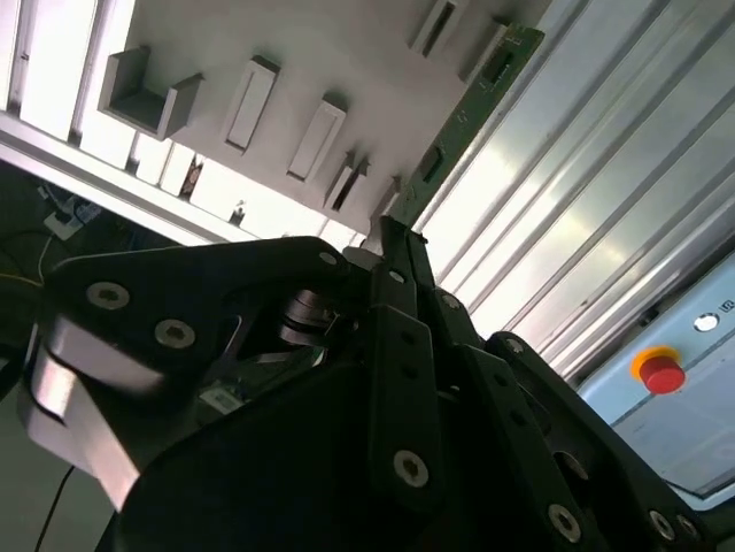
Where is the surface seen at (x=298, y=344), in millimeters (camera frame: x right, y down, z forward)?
(-17, 18, 113)

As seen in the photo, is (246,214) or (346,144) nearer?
(346,144)

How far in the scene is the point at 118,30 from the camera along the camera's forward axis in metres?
0.274

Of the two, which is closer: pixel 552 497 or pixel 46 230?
pixel 552 497

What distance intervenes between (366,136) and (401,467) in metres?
0.259

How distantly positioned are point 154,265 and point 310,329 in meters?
0.042

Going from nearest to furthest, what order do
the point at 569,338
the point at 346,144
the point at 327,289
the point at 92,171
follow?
the point at 327,289 → the point at 346,144 → the point at 92,171 → the point at 569,338

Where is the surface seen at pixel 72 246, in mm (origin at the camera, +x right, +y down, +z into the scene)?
(-837, -74, 1288)

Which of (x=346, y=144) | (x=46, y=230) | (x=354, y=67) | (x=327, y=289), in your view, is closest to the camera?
(x=327, y=289)

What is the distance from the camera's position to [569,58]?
0.276m

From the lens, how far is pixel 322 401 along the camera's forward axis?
7.8cm

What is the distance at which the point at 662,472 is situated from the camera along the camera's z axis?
0.441 meters

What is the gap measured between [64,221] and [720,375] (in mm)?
1437

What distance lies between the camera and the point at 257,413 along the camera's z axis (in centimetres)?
7.0

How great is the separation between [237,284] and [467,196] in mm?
260

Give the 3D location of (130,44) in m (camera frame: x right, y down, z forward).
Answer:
(-0.142, -0.137, 0.271)

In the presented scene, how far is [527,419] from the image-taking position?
0.285 feet

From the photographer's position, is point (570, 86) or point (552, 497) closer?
point (552, 497)

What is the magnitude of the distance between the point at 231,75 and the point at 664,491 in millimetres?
288

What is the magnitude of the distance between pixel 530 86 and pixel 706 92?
11.2cm

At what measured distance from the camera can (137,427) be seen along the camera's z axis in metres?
0.069

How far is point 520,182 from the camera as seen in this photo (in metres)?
0.320

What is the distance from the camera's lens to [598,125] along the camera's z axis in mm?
297
